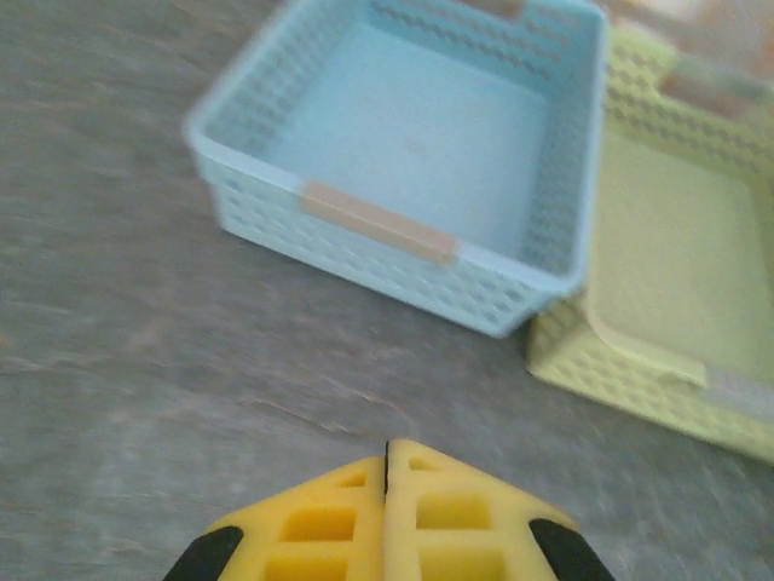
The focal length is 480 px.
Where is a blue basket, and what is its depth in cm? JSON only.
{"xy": [381, 224], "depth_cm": 22.5}
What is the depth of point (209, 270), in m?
0.288
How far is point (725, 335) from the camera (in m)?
0.346
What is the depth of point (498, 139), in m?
0.398
